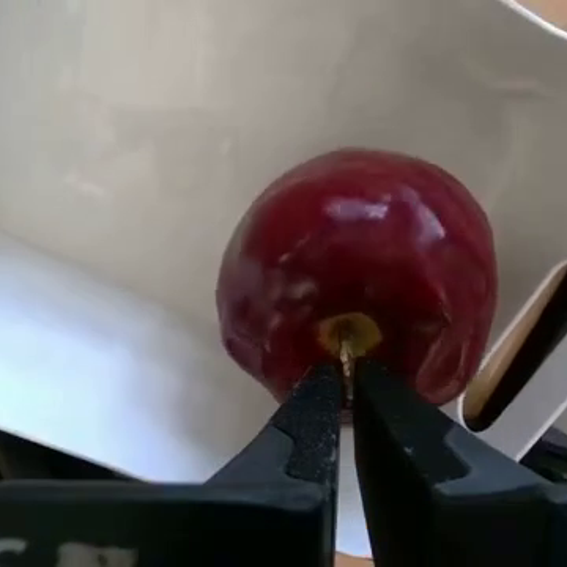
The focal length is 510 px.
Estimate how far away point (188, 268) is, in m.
0.18
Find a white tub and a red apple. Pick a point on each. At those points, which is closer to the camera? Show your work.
White tub: pixel (101, 188), depth ≈ 17.2 cm
Red apple: pixel (361, 251), depth ≈ 9.8 cm
Depths: 9.8 < 17.2
Closer to the camera: red apple
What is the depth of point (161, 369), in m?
0.16
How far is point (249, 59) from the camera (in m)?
0.16
